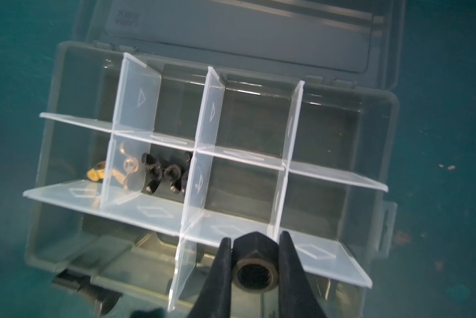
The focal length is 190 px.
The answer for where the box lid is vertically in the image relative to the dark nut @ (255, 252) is up.
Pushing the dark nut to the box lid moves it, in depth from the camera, farther
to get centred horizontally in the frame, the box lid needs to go left.
